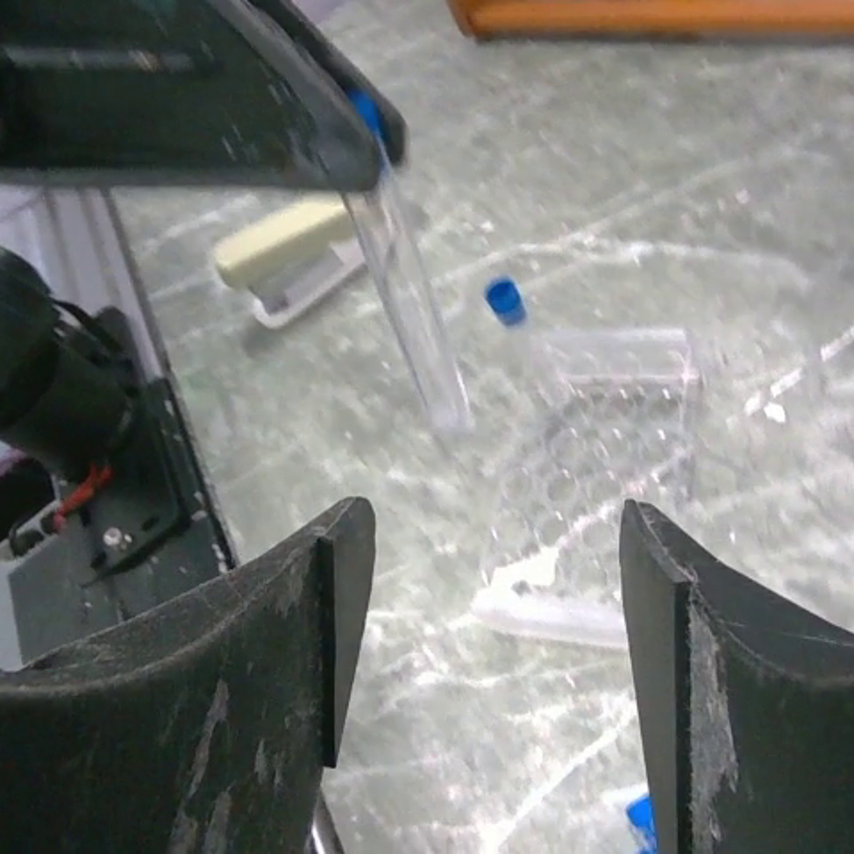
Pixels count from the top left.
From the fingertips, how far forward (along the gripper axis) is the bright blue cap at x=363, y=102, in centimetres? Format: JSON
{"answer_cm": 7.6}

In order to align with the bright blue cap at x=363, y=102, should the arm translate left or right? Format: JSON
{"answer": "left"}

